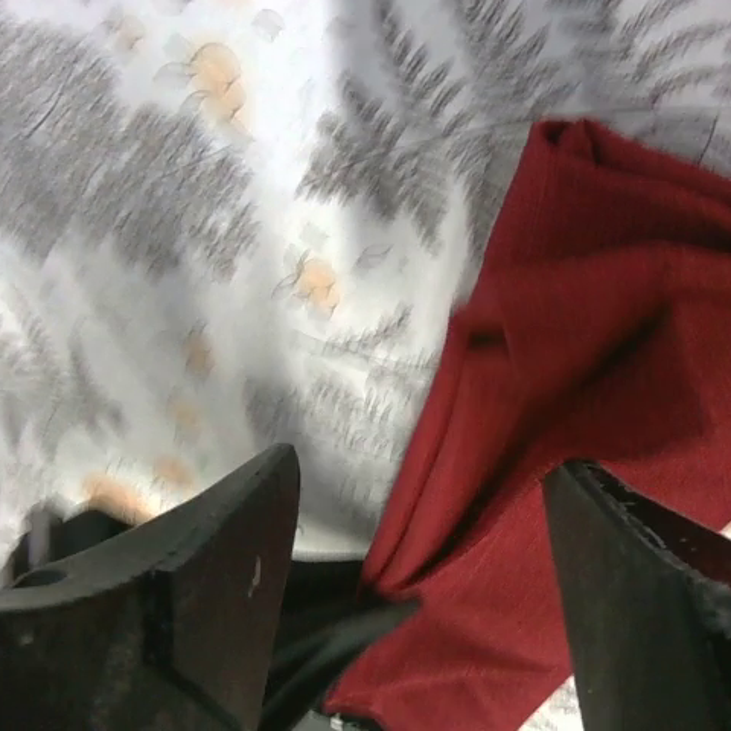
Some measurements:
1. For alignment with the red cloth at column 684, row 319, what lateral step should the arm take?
2.3 in to the right
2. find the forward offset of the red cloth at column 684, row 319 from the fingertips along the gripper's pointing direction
0.9 in
